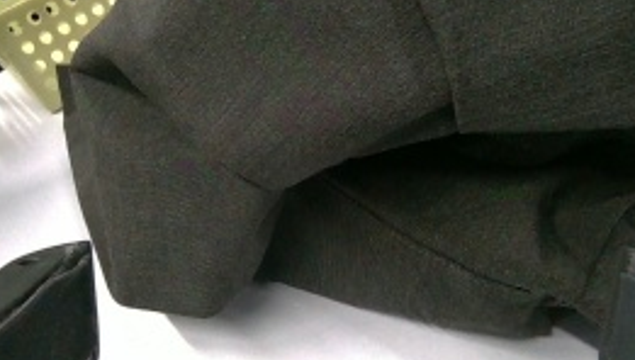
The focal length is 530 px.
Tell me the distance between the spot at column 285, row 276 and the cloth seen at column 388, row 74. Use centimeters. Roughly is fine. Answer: Straight line: 12 centimeters.
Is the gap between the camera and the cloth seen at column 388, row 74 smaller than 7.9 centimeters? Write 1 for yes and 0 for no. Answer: 0
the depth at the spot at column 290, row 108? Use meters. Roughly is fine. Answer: Around 0.15 meters.
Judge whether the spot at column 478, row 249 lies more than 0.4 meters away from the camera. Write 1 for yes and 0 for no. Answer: 0
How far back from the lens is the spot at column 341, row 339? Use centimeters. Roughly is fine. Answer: Roughly 20 centimeters from the viewpoint.
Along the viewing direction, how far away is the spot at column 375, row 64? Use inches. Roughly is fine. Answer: About 6 inches.
